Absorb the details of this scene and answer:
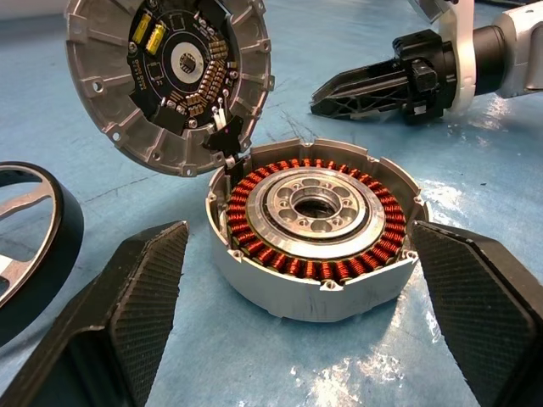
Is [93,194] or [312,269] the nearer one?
[312,269]

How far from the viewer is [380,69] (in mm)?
252

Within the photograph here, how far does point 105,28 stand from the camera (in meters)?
0.108

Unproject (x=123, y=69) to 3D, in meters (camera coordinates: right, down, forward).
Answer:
(-0.051, -0.048, 0.115)

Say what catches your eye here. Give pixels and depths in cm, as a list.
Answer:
- motor housing (316, 227): 13.9 cm

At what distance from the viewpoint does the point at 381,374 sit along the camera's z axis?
0.119 metres

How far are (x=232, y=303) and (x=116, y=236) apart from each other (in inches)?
2.75

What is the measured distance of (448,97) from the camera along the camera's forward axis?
0.776ft

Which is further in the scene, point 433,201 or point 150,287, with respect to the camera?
point 433,201

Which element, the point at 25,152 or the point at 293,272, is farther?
the point at 25,152

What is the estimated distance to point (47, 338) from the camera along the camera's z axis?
55 mm

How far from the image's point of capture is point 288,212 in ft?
0.473

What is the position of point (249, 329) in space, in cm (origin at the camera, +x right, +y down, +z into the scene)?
(-0.8, 4.8, 13.1)

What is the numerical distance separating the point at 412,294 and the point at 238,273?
3.08 inches

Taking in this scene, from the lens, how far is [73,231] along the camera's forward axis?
0.129 m

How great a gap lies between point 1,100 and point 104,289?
302 mm

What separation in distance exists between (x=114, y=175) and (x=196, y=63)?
9.8cm

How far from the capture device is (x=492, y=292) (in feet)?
0.225
